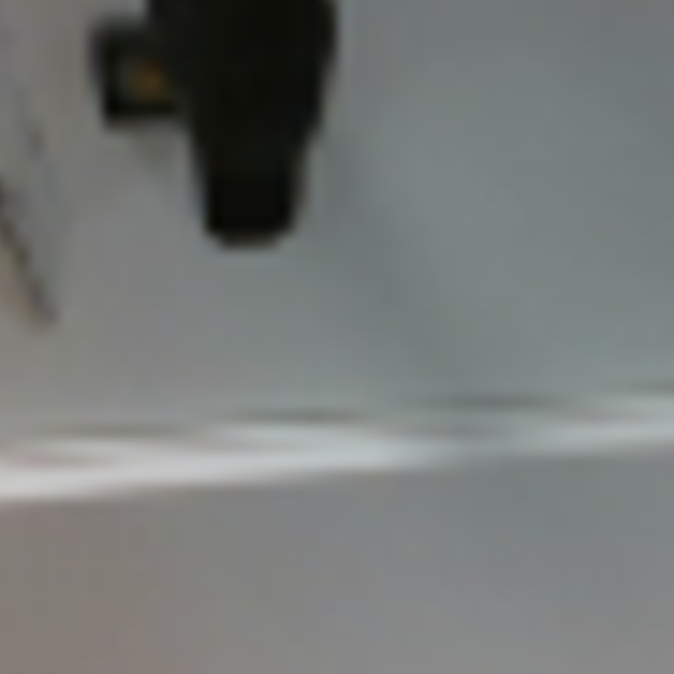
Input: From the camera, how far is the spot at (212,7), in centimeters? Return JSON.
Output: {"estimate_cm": 26.0}
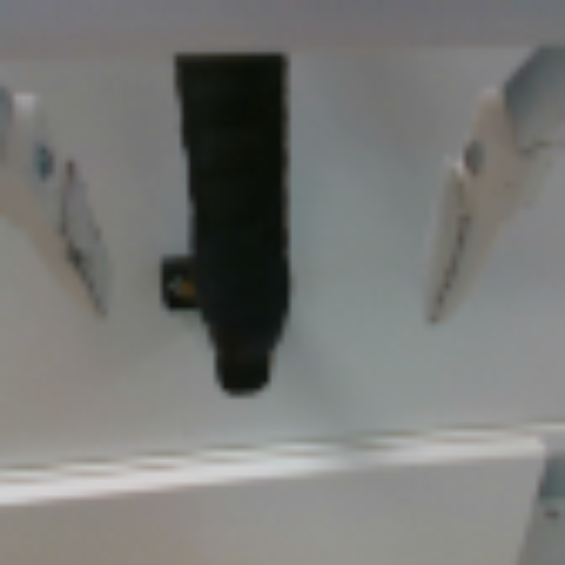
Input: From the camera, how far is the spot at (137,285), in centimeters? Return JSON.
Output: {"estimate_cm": 30.0}
